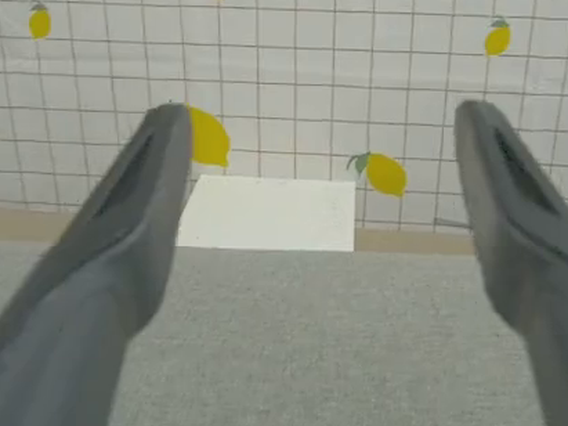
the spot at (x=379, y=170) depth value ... 94.1 centimetres
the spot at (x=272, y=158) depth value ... 94.6 centimetres
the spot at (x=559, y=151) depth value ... 89.5 centimetres
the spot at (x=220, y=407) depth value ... 32.3 centimetres
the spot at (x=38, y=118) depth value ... 95.1 centimetres
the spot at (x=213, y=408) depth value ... 32.3 centimetres
